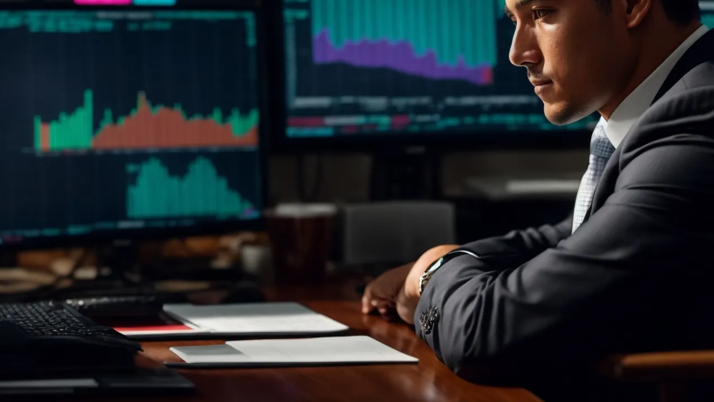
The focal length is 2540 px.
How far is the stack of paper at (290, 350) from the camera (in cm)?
280.8
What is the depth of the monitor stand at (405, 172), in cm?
356.4
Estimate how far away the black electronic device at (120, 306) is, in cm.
304.1
